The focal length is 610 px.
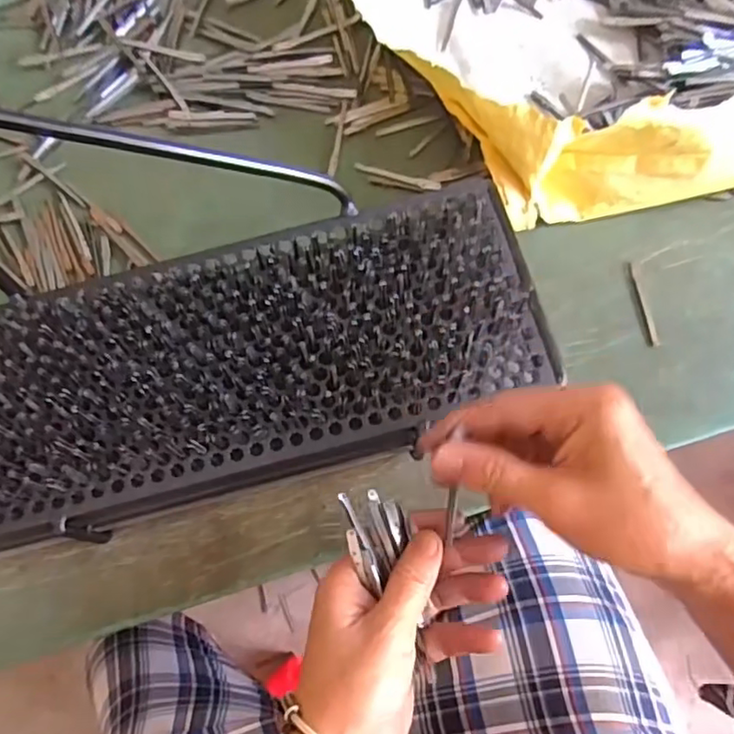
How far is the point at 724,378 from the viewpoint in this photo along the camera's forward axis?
427 mm

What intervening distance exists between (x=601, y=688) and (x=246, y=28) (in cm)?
57.5

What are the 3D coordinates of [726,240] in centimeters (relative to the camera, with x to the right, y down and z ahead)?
(25.8, -8.3, 47.1)

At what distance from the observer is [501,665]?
39.0cm

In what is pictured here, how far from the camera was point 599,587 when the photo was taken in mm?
428

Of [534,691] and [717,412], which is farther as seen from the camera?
[717,412]

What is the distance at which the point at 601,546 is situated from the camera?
25.2 cm

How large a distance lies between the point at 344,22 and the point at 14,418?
0.406 m

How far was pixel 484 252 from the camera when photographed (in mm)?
386

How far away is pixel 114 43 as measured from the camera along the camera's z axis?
54.4 cm

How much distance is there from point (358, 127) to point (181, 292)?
222 mm

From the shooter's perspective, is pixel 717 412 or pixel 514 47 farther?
pixel 514 47

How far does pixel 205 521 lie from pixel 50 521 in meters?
0.096

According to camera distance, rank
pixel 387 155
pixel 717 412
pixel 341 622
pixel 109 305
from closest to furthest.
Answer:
pixel 341 622 < pixel 109 305 < pixel 717 412 < pixel 387 155

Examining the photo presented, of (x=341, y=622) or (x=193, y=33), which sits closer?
(x=341, y=622)

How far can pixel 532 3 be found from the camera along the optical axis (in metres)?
0.558

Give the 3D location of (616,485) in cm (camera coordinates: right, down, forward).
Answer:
(10.4, 5.2, 25.2)

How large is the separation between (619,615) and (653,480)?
0.729 feet

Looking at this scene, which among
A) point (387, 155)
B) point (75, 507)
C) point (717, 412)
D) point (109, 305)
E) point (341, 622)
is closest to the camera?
point (341, 622)

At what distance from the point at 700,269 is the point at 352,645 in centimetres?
37.4

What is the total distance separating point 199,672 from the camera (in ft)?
1.619

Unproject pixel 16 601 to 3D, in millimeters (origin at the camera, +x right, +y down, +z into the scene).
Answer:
(-236, 160, 380)

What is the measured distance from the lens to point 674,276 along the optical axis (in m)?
0.463
